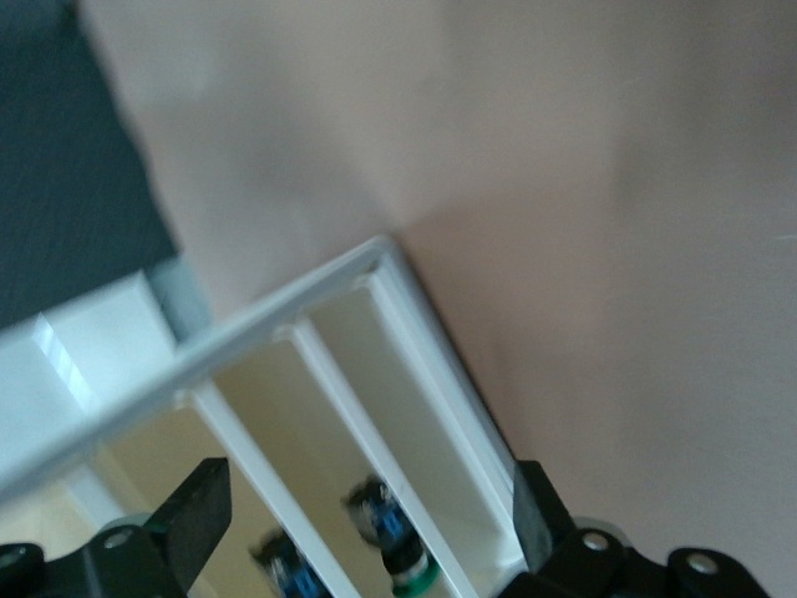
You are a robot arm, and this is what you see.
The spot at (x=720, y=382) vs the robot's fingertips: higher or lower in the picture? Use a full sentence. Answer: In the picture, the spot at (x=720, y=382) appears higher than the robot's fingertips.
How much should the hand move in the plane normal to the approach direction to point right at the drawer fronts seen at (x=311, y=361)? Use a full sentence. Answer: The end effector points straight at the drawer fronts seen at (x=311, y=361) after shifting 4.6 cm to the left and 1.5 cm up.
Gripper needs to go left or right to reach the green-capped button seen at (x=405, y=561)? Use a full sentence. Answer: With respect to the fingers, the green-capped button seen at (x=405, y=561) is located on the right.
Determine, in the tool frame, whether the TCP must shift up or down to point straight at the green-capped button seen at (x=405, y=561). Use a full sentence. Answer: In the end effector's frame, pointing straight at the green-capped button seen at (x=405, y=561) requires the gripper to move down.
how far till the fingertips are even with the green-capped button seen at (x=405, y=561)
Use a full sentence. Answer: The fingertips would come level with the green-capped button seen at (x=405, y=561) after a forward move of 15.1 cm.
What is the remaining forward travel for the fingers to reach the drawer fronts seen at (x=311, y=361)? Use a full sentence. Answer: To be level with the drawer fronts seen at (x=311, y=361), the gripper must still advance 13.7 cm.
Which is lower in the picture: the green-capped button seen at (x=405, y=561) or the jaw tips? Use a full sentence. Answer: The green-capped button seen at (x=405, y=561) is lower in the picture.
